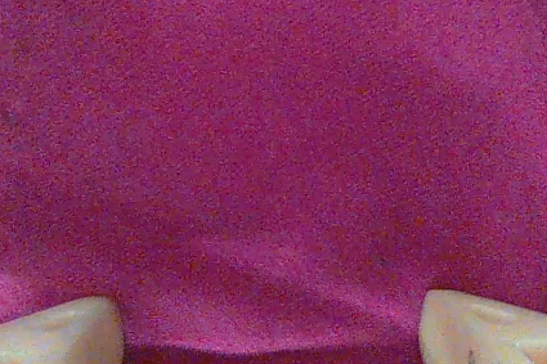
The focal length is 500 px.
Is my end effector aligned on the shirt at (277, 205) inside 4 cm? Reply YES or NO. YES
